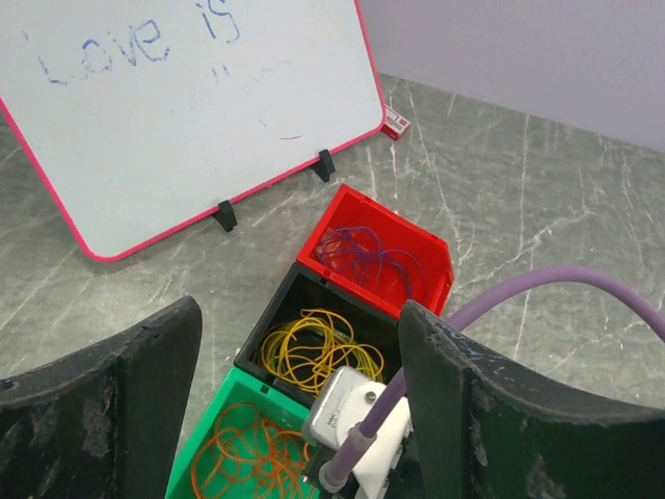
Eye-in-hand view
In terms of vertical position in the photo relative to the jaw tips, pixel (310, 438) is further down.
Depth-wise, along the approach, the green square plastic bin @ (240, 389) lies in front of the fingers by 7 centimeters.
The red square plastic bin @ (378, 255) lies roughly 41 centimeters from the fingertips.
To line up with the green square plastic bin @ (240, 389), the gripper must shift left.
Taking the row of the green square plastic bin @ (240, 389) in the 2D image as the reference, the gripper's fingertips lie above it.
